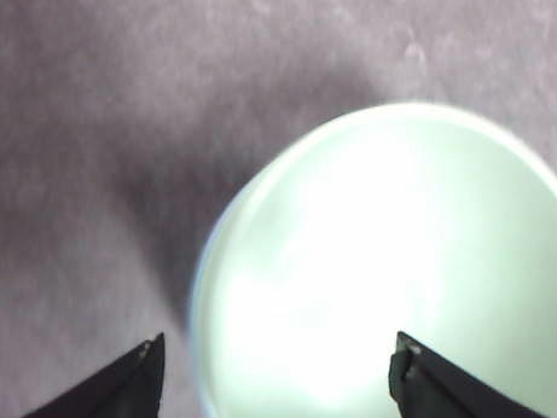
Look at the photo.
[request] Please determine whether the surface at [386, 68] is closer to the camera than the surface at [528, 172].
[reply] no
[request] How far back from the surface at [50, 375] is the surface at [398, 1] along the optical axis (mm)?
[reply] About 63 mm.
[request] What distance separates the surface at [34, 286] from the camera (mm)?
[reply] About 215 mm from the camera.
[request] How far into the scene is the surface at [36, 385], counting from the camera (mm)?
[reply] The surface at [36, 385] sits about 209 mm away.
[request] Please tell me the depth of the surface at [256, 214] as seen from the camera. Report lengths in mm.
[reply] Maybe 187 mm.
[request] In three-dimensional space, how far apart are the surface at [50, 375] and the surface at [34, 286] (mm)?
[reply] Roughly 35 mm.
